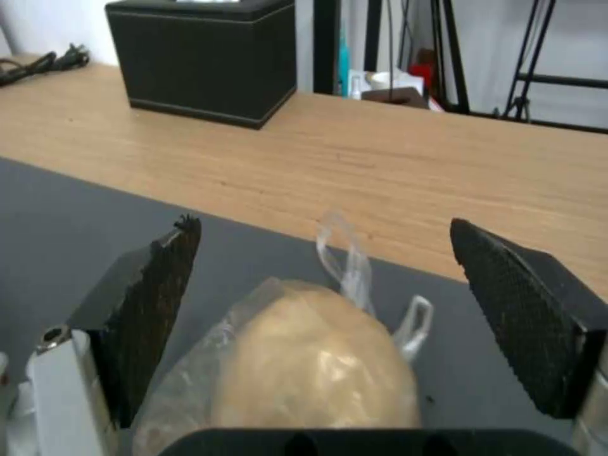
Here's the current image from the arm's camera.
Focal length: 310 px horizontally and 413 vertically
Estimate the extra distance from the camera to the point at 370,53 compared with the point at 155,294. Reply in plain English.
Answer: About 39.9 in.
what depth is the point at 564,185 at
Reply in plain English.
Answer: Roughly 10.3 in.
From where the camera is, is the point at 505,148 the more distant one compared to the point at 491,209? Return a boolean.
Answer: True
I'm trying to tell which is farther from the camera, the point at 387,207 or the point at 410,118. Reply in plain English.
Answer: The point at 410,118 sits farther back.
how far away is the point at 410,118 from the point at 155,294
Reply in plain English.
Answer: They're about 13.2 in apart.
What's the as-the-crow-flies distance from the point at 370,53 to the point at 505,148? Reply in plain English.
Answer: I get 35.2 in.
